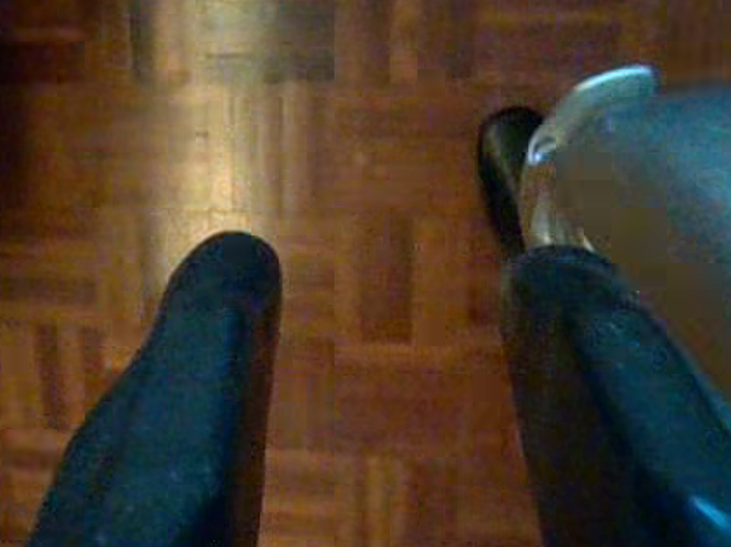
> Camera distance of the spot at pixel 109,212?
~65.2 cm
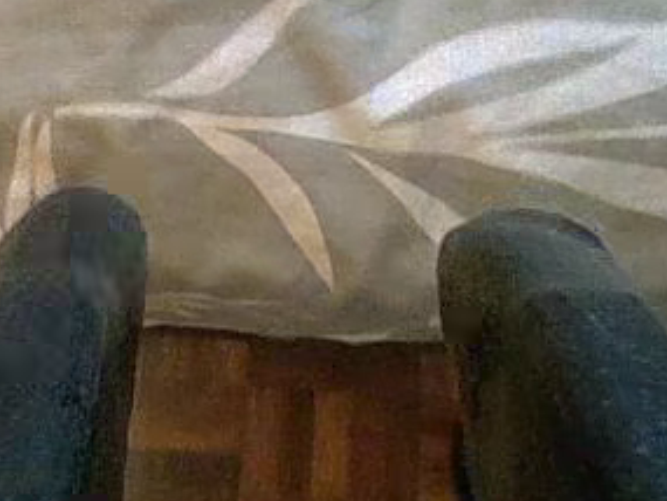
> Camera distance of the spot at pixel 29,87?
~29.4 cm
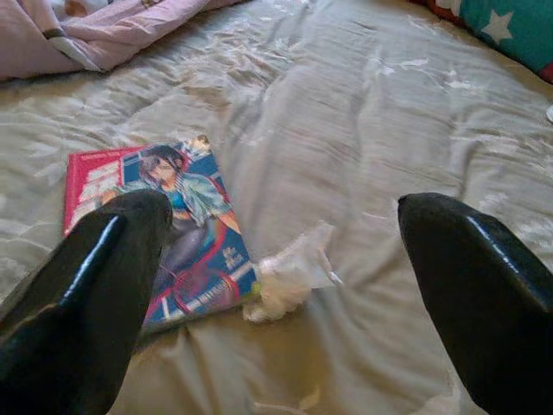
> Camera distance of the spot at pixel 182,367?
~25.3 cm
